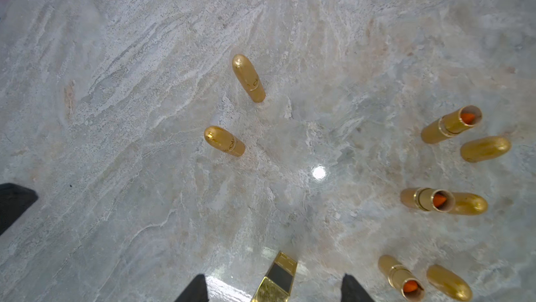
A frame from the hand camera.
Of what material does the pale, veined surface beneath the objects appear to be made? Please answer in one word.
Marble
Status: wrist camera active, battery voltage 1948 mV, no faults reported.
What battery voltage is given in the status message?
1948 mV
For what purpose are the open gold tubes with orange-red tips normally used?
Colouring the lips
What side-to-side motion aligns the claw with the opened lipsticks seen at [450, 123] (centimeters)? No need to be exact. Format: JSON Count right as positive.
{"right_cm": 14}
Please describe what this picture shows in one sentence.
Several gold lipstick tubes and caps, some of them open with orange-red tips, are scattered across a pale grey veined surface, with dark gripper tips visible at the bottom edge.
Left or right of the claw is the loose caps seen at [485, 148]? Format: JSON
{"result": "right"}
What is the distance between the camera and the opened lipsticks seen at [450, 123] (centimeters)? No need to be exact. Format: JSON
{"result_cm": 18}
